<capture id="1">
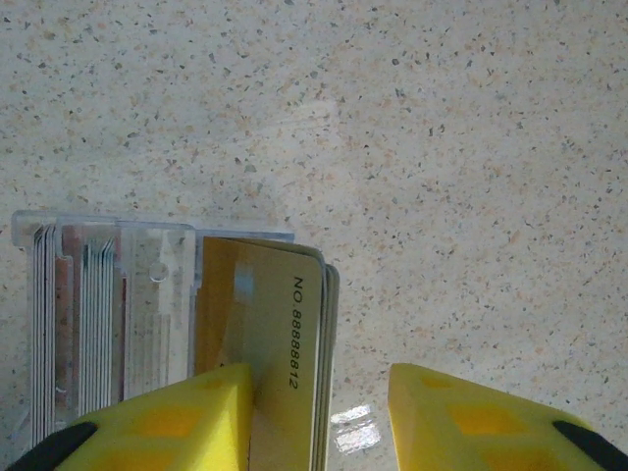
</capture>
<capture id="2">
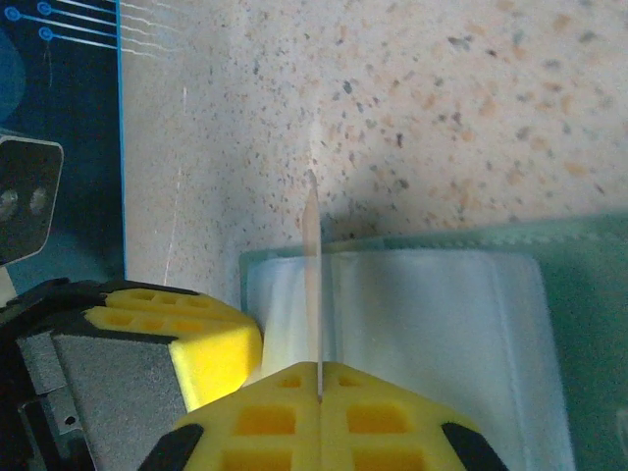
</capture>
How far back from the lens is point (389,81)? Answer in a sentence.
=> From where the picture was taken, point (389,81) is about 104 millimeters away.
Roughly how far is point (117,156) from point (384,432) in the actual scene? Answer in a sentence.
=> Measured point to point, point (117,156) and point (384,432) are 709 millimeters apart.
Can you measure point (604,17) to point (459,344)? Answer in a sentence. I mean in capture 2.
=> The estimated distance from point (459,344) to point (604,17) is 64 millimeters.
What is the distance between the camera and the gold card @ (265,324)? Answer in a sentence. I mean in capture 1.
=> The camera is separated from the gold card @ (265,324) by 101 millimeters.
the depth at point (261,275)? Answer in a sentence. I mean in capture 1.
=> The camera depth at point (261,275) is 105 millimeters.
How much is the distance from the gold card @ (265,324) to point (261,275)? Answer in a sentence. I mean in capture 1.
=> Point (261,275) lies at a distance from the gold card @ (265,324) of about 13 millimeters.
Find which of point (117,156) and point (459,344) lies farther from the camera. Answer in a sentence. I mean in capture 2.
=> Of point (117,156) and point (459,344), the one with the larger depth is point (117,156).
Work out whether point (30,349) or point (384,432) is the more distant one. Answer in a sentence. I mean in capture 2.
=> Comparing point (30,349) with point (384,432), the object at greater depth is point (30,349).
